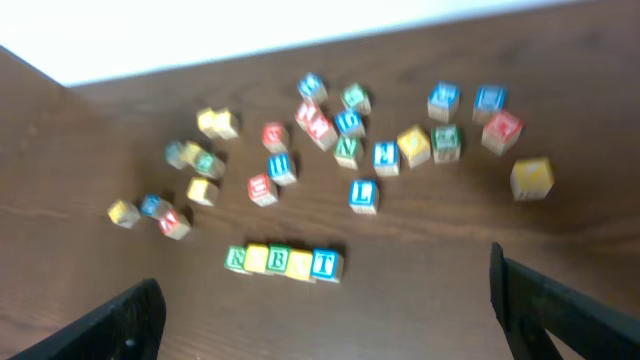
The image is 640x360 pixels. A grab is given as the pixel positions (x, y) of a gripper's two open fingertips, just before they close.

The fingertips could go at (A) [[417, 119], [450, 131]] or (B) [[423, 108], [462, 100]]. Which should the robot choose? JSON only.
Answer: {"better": "B", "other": "misses"}

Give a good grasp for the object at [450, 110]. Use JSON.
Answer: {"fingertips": [[425, 100], [464, 112]]}

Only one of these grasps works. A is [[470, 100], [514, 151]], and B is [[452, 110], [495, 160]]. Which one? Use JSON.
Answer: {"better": "A", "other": "slips"}

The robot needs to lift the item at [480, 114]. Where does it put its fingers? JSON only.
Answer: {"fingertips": [[463, 133], [522, 110]]}

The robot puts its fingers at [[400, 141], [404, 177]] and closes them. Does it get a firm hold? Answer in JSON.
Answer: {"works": true}

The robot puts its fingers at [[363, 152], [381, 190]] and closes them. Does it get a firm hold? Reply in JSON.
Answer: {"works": false, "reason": "slips"}

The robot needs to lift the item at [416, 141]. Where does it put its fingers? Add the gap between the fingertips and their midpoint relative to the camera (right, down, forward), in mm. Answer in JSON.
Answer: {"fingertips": [[380, 139], [422, 177]], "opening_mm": 82, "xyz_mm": [110, -27, 428]}

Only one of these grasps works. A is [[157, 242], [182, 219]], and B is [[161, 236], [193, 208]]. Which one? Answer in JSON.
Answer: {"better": "B", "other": "finger_hits_object"}

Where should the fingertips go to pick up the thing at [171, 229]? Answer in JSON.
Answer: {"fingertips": [[166, 237], [191, 214]]}

